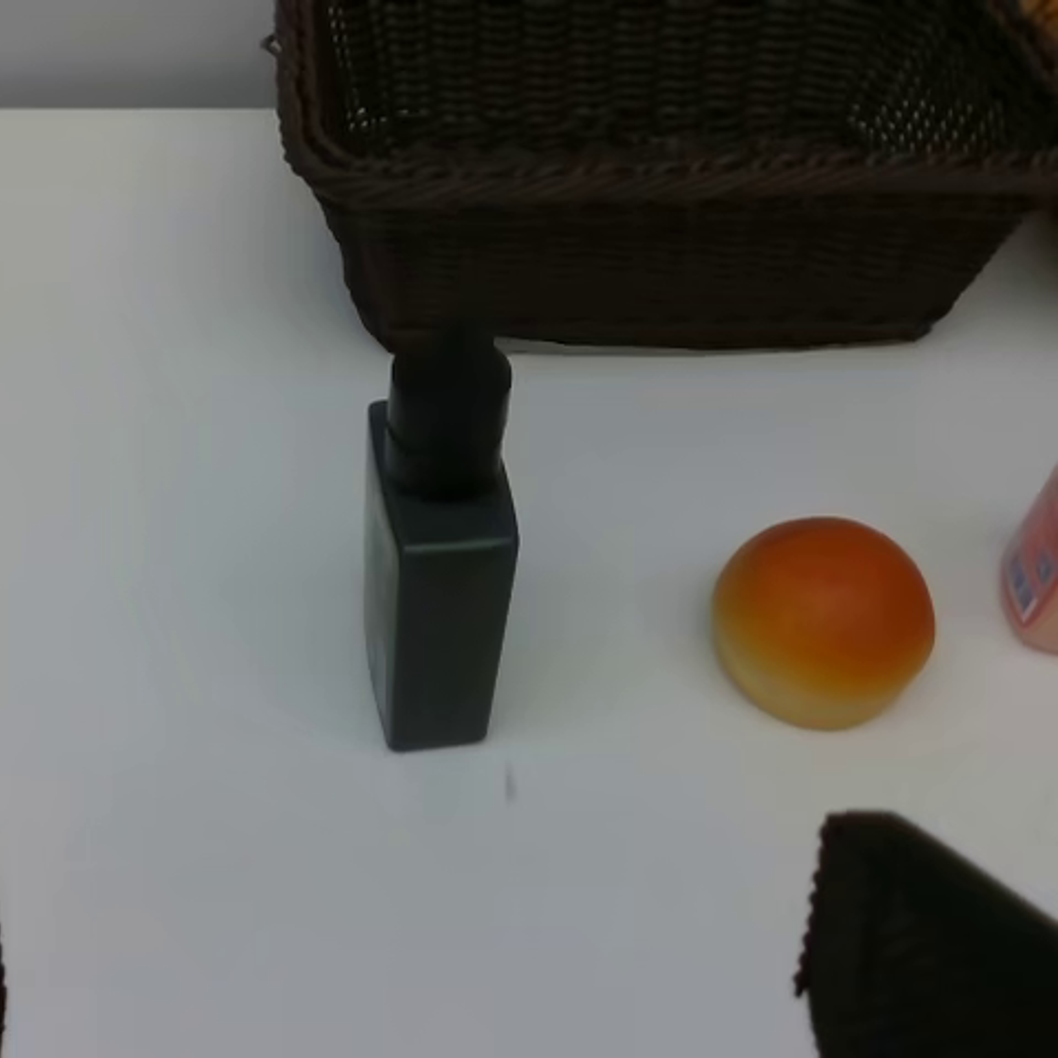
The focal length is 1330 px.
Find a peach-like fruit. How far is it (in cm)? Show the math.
Pixel: (825, 618)
Opposite edges: (745, 544), (898, 697)
Size in pixels = sqrt((898 - 745)^2 + (697 - 544)^2) = 216 px
Physical size ≈ 6.5 cm
Distance = focal length * physical size / size in pixels = 1330 * 6.5 / 216 = 40.0 cm
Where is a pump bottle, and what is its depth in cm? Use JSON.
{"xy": [441, 565], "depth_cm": 34.2}
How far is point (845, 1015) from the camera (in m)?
0.115
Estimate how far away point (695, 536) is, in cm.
50.1
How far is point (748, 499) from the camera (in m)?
0.515
